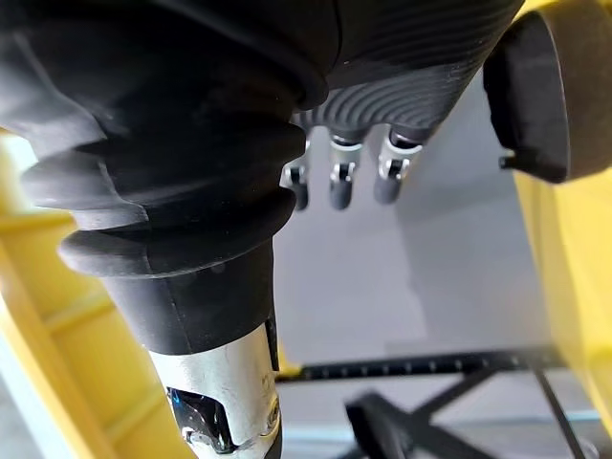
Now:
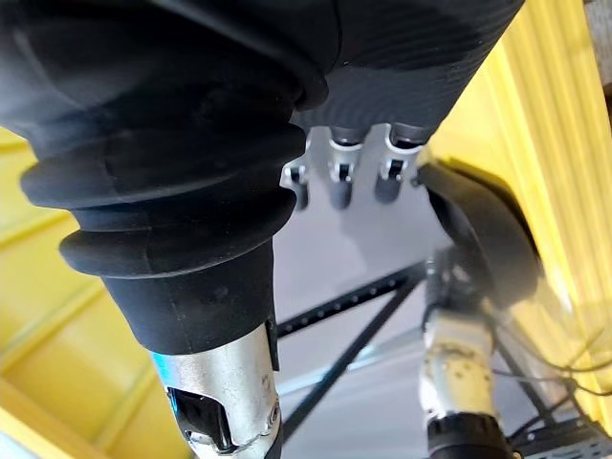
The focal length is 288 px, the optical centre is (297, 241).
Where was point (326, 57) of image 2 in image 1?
on the gripper
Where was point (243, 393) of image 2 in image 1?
moved
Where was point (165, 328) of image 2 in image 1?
on the gripper
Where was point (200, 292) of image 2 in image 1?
on the gripper
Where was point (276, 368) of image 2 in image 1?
on the gripper
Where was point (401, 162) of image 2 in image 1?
on the gripper
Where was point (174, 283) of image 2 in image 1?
on the gripper
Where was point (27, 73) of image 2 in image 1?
on the gripper
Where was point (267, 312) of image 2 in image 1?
on the gripper
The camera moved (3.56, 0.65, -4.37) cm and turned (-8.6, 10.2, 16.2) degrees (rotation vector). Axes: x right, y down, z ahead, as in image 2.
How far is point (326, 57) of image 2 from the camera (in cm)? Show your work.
Match in image 1: it moves with the camera, so can't triangulate
Depth by eye ≈ 6.0 cm
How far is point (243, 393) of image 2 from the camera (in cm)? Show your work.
Match in image 1: it moved, so can't triangulate
Depth by eye ≈ 8.8 cm
